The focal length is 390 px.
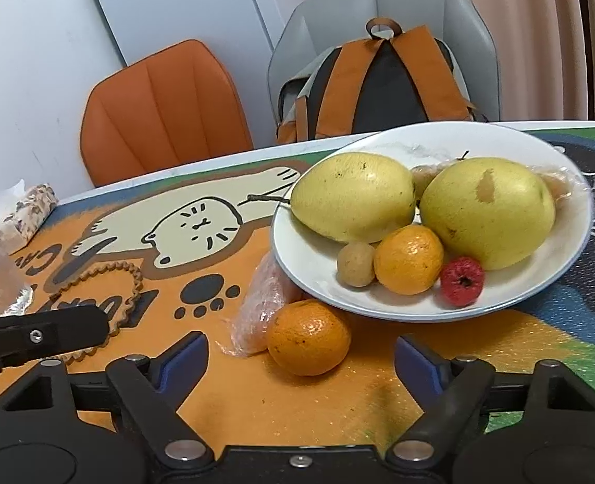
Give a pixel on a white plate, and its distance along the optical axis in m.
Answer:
(547,278), 0.148 m

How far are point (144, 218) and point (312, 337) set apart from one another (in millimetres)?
322

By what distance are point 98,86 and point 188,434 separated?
1177 millimetres

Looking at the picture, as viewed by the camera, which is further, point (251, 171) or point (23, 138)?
point (23, 138)

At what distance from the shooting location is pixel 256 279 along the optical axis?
0.25m

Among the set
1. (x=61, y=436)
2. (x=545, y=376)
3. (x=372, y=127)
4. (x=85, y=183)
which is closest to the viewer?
(x=61, y=436)

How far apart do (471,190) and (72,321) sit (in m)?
0.20

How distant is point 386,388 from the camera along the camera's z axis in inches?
7.08

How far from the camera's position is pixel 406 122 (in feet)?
1.88

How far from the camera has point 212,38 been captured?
0.95m

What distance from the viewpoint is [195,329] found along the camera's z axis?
25.7cm

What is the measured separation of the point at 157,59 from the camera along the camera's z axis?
0.97 metres

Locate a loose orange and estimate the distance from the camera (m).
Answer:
(309, 337), 0.180 m

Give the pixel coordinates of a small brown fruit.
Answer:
(356, 264)

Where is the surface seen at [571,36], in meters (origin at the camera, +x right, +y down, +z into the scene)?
(0.965, -0.729, 0.973)

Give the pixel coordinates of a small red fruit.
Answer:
[461,281]

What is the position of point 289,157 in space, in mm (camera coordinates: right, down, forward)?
(-9, -96, 433)

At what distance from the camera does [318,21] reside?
0.72m

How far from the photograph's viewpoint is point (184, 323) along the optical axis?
0.872ft

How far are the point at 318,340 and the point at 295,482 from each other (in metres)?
0.13

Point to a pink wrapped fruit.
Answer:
[263, 307]

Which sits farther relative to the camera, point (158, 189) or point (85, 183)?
point (85, 183)
